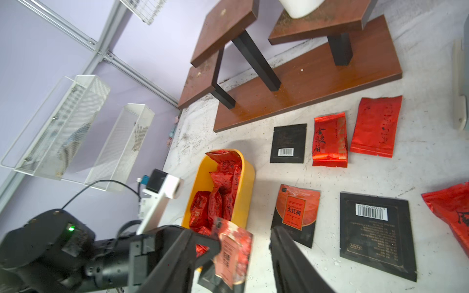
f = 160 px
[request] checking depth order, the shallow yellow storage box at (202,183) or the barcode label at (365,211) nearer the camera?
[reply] The barcode label is closest.
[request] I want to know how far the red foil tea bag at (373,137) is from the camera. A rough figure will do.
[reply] Looks like 27 cm.
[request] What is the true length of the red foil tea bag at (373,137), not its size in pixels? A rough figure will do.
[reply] It's about 10 cm long.
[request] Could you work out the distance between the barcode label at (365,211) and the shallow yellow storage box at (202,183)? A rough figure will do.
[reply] 35 cm
